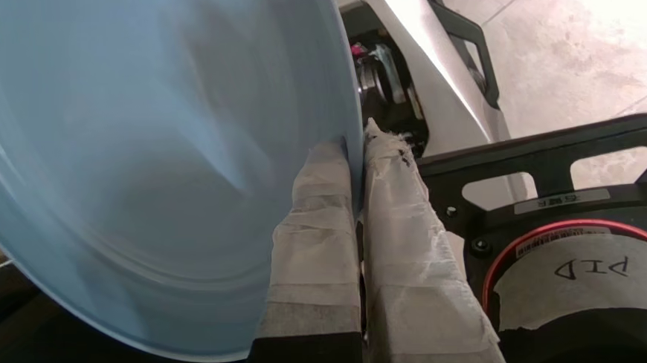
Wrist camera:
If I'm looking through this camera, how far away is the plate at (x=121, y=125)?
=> It's about 18.9cm away.
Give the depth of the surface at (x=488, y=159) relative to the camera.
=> The depth is 26.8cm.
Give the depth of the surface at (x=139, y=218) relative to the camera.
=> 19.8cm from the camera.
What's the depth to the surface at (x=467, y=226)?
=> The camera is 28.1cm from the surface at (x=467, y=226).
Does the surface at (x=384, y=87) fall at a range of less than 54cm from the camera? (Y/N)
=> N.
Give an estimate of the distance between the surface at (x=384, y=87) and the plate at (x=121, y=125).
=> About 75.0cm.
